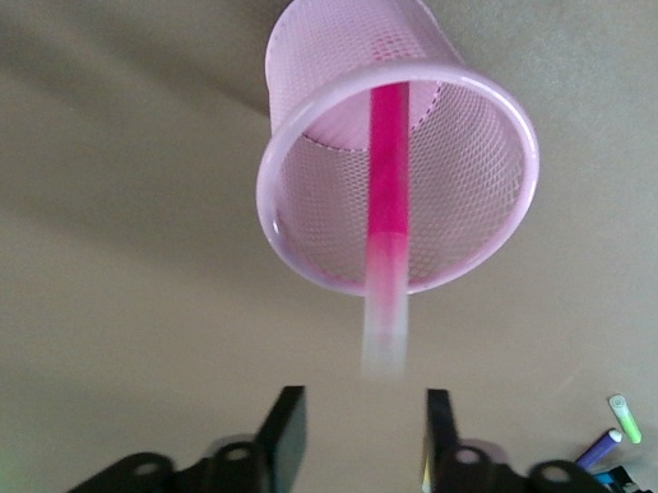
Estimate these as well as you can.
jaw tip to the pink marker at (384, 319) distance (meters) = 0.046
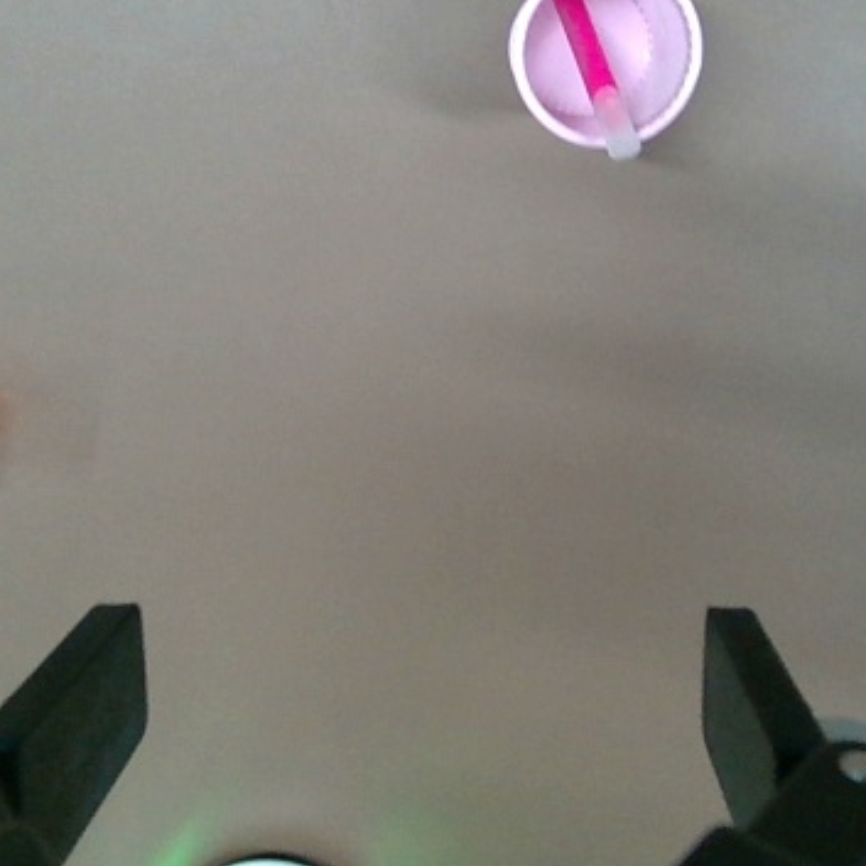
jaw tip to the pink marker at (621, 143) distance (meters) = 0.328
